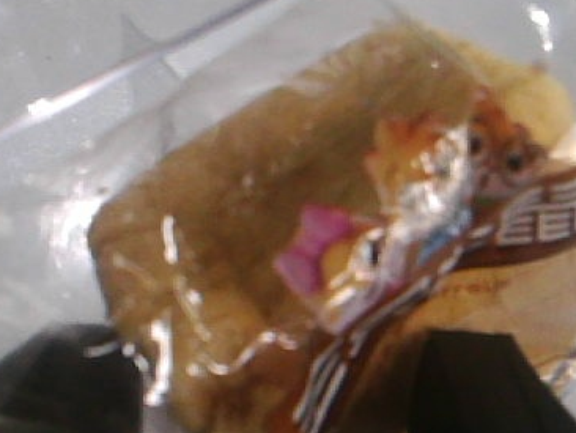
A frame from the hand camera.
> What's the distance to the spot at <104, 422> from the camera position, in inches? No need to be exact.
Approx. 4 in.
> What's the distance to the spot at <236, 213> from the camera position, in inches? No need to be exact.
Approx. 4 in.
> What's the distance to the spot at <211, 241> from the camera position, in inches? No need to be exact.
Approx. 4 in.
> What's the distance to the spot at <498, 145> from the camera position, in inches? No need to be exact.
Approx. 4 in.
